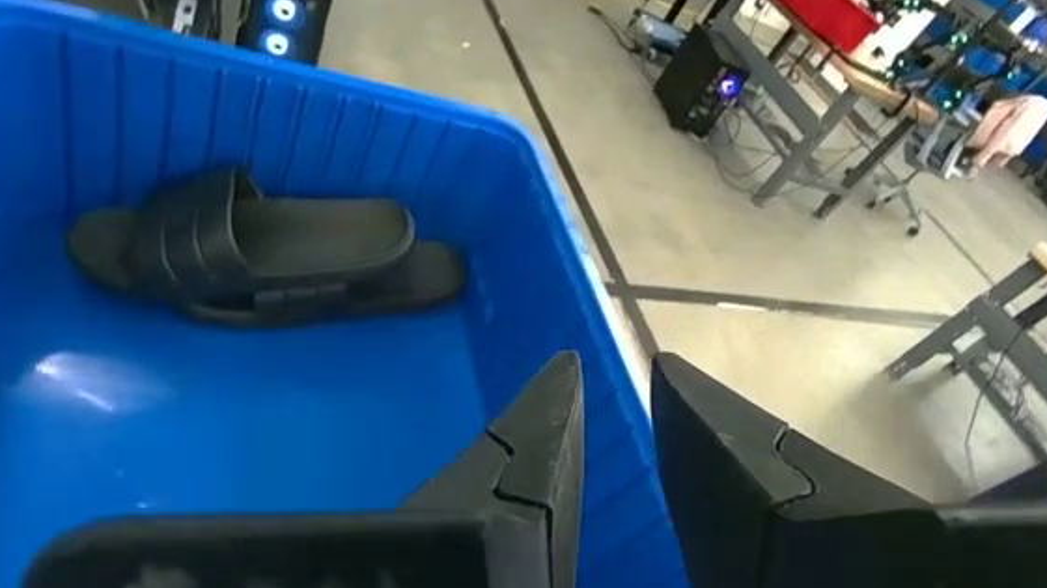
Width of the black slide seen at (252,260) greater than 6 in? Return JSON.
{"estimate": false}
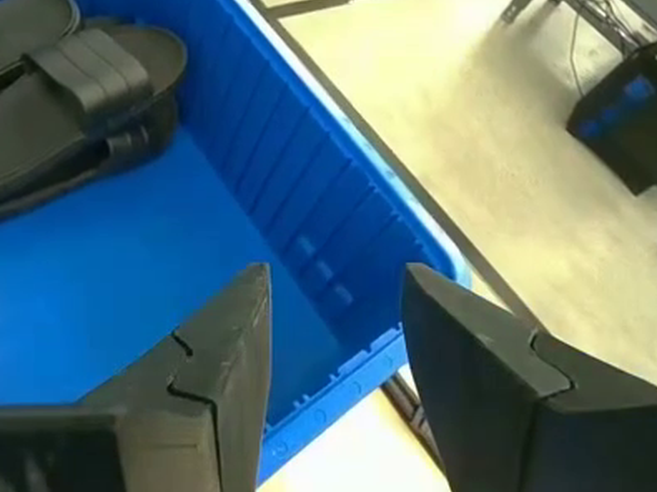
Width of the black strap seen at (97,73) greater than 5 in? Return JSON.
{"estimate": false}
